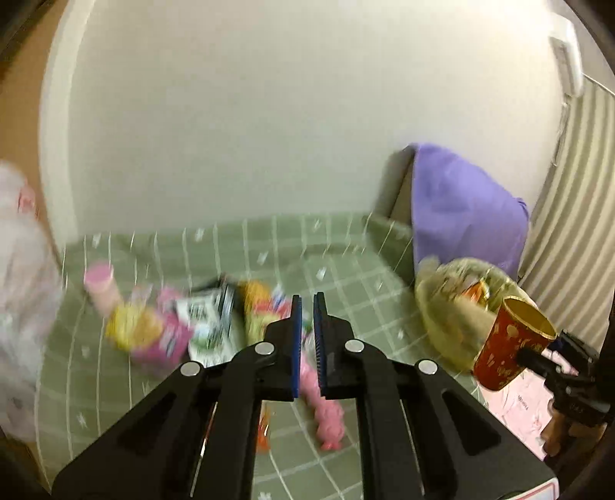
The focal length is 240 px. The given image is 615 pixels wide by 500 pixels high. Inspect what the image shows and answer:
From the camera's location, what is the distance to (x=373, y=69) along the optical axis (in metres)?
0.289

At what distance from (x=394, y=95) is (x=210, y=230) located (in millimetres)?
382

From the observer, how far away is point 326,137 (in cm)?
34.1

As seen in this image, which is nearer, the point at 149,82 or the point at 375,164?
the point at 149,82

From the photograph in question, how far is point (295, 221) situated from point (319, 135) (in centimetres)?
14.3

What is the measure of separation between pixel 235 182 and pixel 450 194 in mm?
404

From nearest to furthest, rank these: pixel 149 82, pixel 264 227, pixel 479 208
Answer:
pixel 149 82 → pixel 264 227 → pixel 479 208

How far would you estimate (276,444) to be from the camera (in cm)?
18.6

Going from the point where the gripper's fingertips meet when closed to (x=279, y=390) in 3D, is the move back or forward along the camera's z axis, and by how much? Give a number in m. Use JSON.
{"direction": "back", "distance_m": 0.066}

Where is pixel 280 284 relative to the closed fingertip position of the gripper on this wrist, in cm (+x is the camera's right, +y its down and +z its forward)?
(-3.8, 2.6, 24.4)

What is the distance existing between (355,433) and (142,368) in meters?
0.267

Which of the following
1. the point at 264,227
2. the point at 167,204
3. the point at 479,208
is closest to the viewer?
the point at 167,204

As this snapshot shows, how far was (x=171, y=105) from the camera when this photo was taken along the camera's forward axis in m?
0.229

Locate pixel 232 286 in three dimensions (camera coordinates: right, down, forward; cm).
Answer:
(-10.4, 5.7, 32.8)

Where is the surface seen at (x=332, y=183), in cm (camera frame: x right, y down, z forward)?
(4.8, -10.9, 39.4)

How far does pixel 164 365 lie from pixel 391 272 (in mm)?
393

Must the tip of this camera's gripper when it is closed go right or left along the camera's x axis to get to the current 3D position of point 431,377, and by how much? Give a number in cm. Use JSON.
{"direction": "right", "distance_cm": 4.1}

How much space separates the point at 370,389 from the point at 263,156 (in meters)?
0.326

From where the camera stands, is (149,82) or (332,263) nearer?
(149,82)

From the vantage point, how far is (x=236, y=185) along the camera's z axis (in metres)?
0.334

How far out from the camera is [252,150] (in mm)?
312

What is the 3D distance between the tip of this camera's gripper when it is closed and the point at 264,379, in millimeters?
65

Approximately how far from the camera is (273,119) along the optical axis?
295 mm

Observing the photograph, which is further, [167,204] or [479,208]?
[479,208]

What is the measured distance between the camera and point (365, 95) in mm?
315

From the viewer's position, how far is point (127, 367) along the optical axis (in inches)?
7.83

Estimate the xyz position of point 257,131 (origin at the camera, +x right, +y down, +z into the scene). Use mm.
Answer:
(-65, -160, 298)
